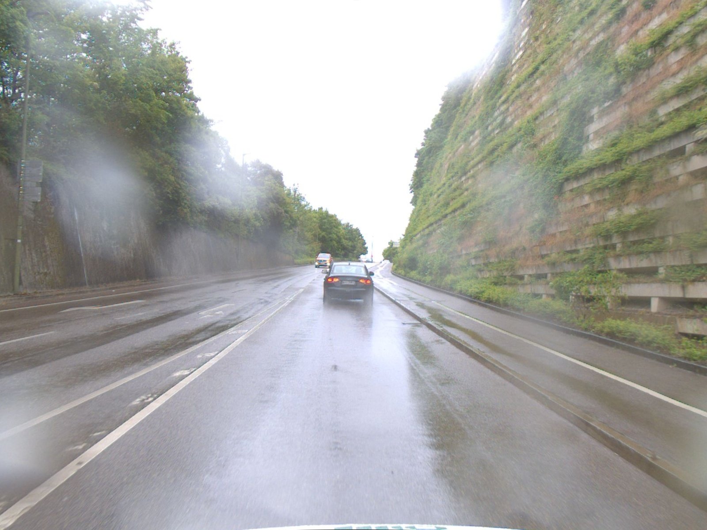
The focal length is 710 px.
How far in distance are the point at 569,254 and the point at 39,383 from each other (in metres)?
14.4

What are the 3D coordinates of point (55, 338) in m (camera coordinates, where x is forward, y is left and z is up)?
(12.89, 5.39, -1.27)

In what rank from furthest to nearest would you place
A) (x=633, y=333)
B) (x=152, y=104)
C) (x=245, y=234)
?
1. (x=245, y=234)
2. (x=152, y=104)
3. (x=633, y=333)

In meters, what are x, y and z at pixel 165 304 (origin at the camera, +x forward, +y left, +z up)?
(21.60, 5.69, -1.13)

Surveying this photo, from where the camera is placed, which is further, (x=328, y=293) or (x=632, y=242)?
(x=328, y=293)

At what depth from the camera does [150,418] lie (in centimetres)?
686

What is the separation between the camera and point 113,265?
28.1 metres

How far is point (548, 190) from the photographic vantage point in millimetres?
22293

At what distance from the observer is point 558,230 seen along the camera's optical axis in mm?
21578

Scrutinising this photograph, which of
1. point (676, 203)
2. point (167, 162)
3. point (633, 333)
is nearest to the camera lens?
point (633, 333)

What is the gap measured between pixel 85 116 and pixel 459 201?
63.2ft

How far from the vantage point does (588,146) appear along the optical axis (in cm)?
2141

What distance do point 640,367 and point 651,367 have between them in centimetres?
15

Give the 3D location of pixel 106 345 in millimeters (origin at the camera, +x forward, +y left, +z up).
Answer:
(11967, 4137, -1290)

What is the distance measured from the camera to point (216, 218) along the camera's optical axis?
44603 millimetres

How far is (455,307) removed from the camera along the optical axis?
74.4ft

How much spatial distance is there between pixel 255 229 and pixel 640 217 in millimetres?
43343

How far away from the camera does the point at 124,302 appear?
71.2ft

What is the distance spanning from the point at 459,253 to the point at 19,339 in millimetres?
27053

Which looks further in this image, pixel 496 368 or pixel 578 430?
pixel 496 368

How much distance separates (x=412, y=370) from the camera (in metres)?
10.2

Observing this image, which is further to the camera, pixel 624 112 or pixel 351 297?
pixel 351 297

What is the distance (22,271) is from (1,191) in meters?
2.34
